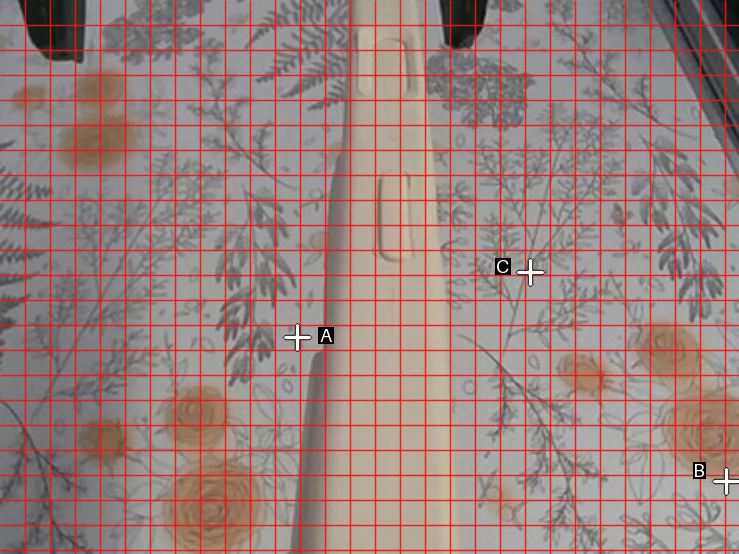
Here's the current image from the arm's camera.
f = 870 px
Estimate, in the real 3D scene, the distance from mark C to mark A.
4.4 inches

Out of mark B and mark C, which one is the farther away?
mark C

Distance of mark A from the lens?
15.1 inches

